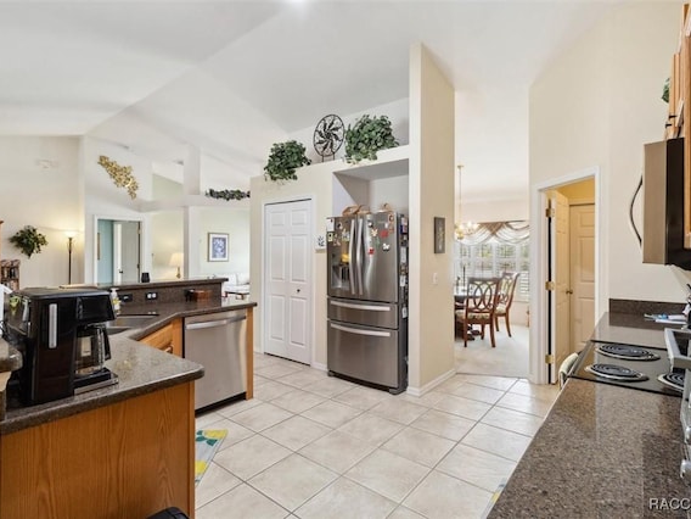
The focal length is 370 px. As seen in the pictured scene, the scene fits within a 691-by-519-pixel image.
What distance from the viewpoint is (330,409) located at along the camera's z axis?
3.13 m

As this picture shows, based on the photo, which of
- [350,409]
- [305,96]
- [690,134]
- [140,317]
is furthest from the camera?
[305,96]

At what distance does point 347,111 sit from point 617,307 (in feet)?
11.7

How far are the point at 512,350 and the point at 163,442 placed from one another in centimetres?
489

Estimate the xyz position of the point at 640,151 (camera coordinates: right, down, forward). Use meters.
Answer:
(2.08, -0.76, 2.59)

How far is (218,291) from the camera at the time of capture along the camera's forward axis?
371 centimetres

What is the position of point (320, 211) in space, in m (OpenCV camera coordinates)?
(-0.28, -0.54, 4.21)

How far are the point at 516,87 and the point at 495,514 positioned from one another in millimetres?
4142

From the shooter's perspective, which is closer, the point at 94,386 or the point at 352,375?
the point at 94,386

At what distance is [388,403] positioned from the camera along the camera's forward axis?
324 cm

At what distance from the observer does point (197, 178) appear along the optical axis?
23.1 feet

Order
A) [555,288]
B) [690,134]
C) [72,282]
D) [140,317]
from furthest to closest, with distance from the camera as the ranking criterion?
[72,282] > [555,288] > [140,317] > [690,134]

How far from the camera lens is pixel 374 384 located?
3598mm

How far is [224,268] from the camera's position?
32.3 ft

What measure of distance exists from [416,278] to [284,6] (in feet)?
8.66

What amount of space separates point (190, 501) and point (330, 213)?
3.08 meters

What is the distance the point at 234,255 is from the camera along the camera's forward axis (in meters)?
10.1

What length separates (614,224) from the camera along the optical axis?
2732mm

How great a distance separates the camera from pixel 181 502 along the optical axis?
1.36 m

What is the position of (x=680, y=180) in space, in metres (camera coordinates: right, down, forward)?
(1.30, -0.30, 1.42)

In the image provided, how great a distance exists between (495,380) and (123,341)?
3.42 meters

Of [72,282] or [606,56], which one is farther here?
[72,282]

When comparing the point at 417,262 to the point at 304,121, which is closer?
the point at 417,262
